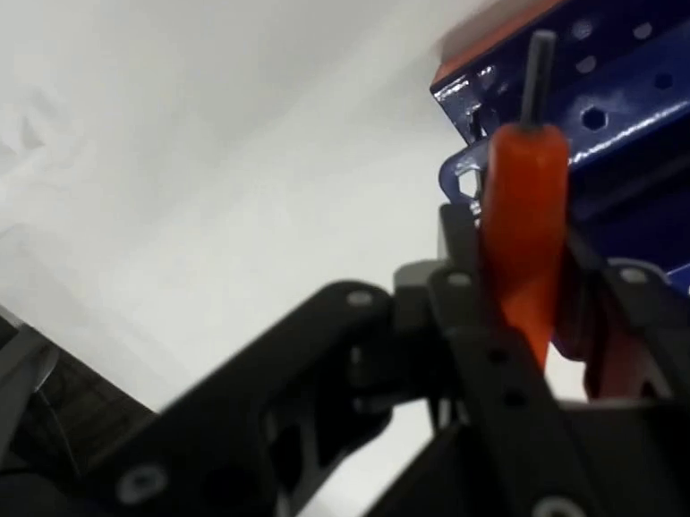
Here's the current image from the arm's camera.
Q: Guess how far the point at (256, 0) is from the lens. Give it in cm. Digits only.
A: 26.6
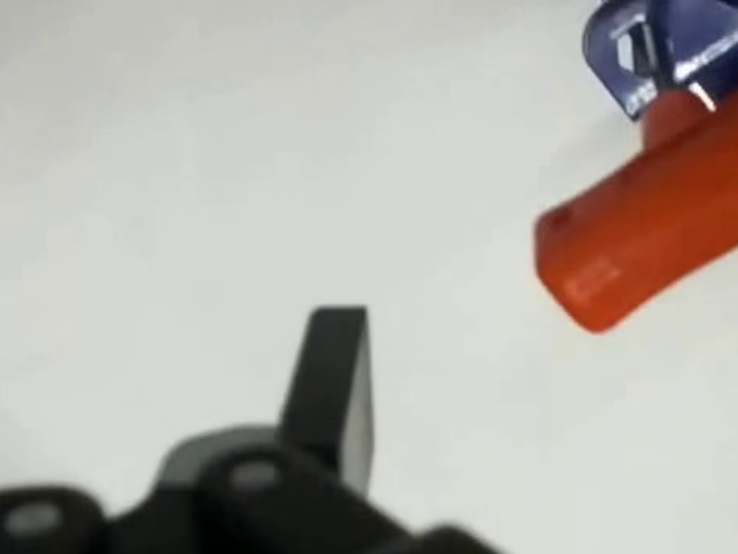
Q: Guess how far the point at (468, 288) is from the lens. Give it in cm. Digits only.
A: 33.1
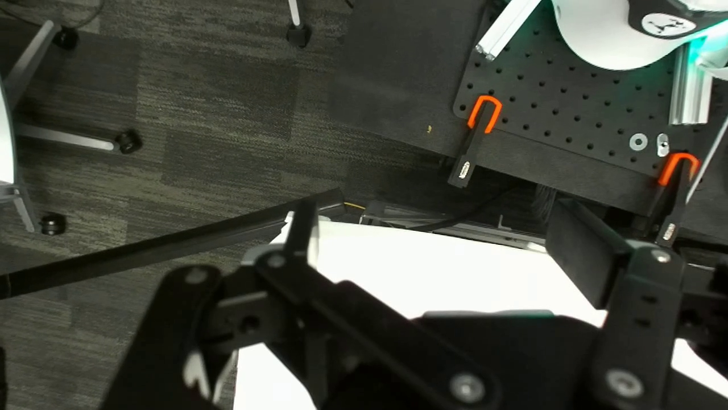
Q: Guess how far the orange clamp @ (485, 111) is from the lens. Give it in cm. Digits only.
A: 53.7
